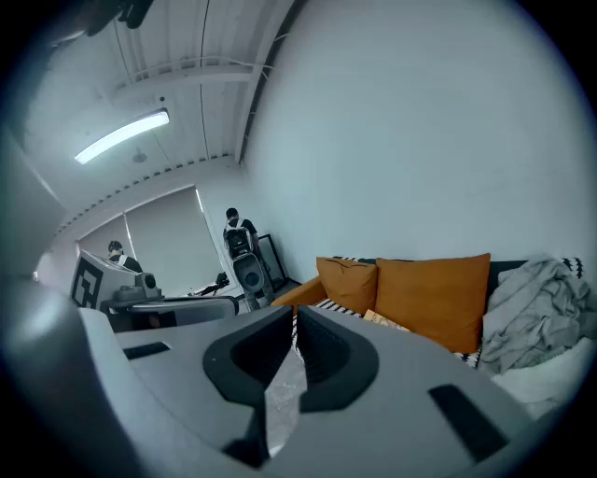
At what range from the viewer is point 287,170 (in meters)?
1.459

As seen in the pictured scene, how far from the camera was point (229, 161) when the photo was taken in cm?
271.3

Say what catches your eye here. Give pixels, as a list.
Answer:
- person (248, 226)
- book (386, 321)

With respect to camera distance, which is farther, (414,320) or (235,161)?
(235,161)

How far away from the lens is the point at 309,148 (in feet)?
3.554

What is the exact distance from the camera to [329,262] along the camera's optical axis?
108.2cm

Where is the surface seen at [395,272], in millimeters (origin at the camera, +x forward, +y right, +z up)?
(652, 511, -181)

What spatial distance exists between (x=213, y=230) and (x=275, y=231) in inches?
51.69

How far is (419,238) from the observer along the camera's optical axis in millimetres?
630

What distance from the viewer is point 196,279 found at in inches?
95.39

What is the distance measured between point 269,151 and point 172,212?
238.8cm

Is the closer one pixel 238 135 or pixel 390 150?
pixel 390 150

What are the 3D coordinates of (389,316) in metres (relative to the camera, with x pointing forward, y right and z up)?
(0.611, 0.478, -0.416)

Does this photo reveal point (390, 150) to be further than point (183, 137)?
No

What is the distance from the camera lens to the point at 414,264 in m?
0.599

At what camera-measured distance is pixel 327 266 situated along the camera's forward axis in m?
1.074

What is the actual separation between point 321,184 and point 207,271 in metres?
2.707

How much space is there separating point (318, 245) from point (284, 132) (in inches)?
48.98
